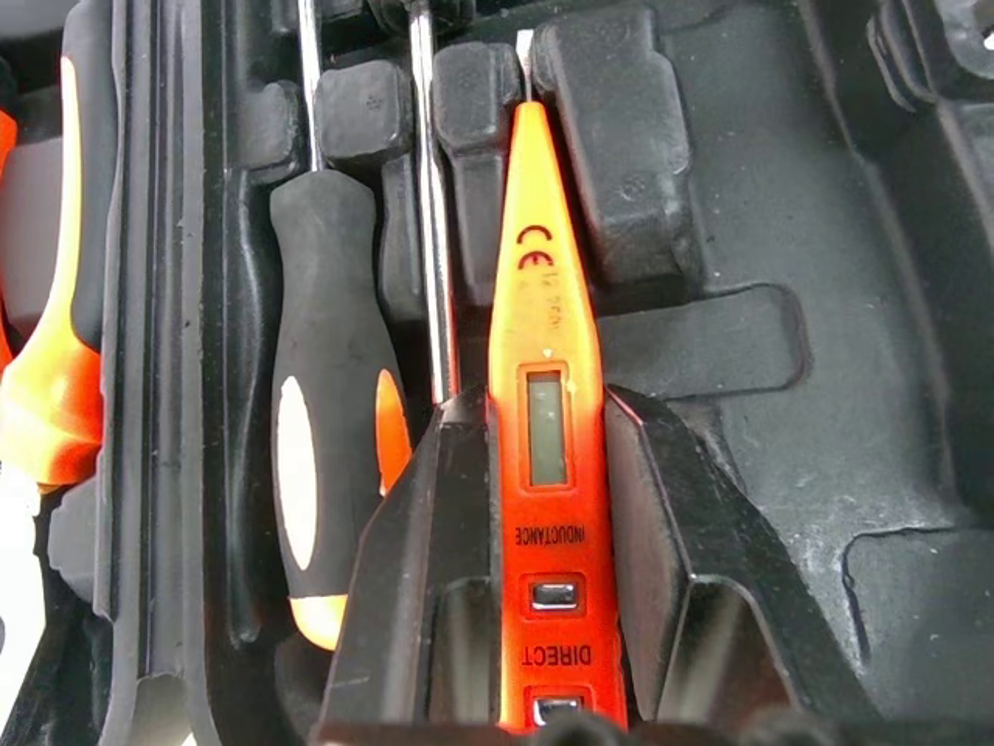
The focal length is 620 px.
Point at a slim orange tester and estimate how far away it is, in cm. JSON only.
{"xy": [538, 389], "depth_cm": 9.1}
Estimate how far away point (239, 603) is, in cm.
9.5
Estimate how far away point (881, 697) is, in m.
0.090
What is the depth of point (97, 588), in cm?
9.3
